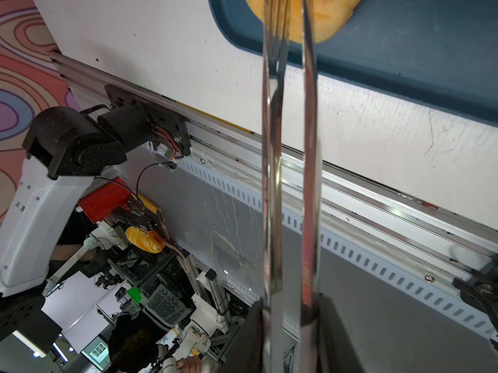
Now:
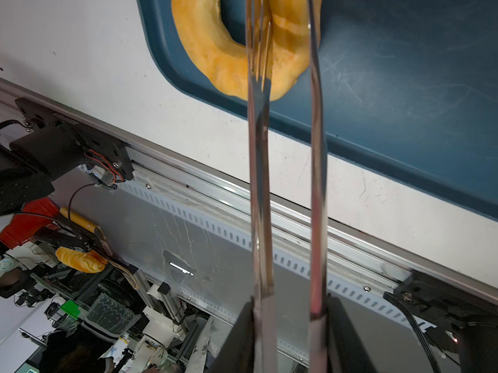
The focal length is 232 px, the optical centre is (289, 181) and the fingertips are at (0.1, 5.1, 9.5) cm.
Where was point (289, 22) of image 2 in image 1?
out of view
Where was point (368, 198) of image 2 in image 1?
[435, 155]
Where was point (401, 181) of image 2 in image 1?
[483, 125]
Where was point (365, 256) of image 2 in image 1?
[428, 235]
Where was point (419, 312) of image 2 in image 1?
out of view
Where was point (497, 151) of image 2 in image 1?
out of view
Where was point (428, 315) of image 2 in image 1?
out of view
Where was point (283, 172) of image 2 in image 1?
[335, 132]
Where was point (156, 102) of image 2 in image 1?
[214, 68]
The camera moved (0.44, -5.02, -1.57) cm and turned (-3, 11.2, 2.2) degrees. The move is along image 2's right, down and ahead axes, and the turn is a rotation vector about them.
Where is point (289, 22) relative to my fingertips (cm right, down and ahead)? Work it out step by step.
Match in image 1: out of view, so can't triangulate
Depth ≈ 12.9 cm
Right of the camera ≈ 0.0 cm
Down from the camera ≈ -8.3 cm
From the fingertips = (right, down, depth) - fingertips = (0.0, -8.3, 12.9) - (0.1, 5.1, 9.5) = (-0.1, -13.4, 3.4) cm
If I closed now, would that point be between the fingertips? no
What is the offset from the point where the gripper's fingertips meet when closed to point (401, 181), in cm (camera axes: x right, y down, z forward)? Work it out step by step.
Match in image 1: (483, 125)
Lens distortion: small
Without the rotation = (483, 125) rotated by (3, -11.2, -2.2) degrees = (416, 114)
Disparity in y = 114 - 181 = -67 px
Pixels from centre = 114 - 181 = -67 px
Depth = (focal length * move down - pixels from centre * move ahead) / disparity = (232 * (-5.02) - (-67) * (-1.57)) / (-67) = (-1164.64 - 105.19) / (-67) = -1269.83 / (-67) = 19.0 cm
Right of the camera = (x - centre x) * depth / focal length = (401 - 289) * 19.0 / 232 = 9.2 cm
Down from the camera = (y - centre y) * depth / focal length = (181 - 181) * 19.0 / 232 = 0.0 cm
From the fingertips = (right, down, depth) - fingertips = (9.2, 0.0, 19.0) - (0.1, 5.1, 9.5) = (9.1, -5.1, 9.5) cm
If I closed now, would that point be between the fingertips? no
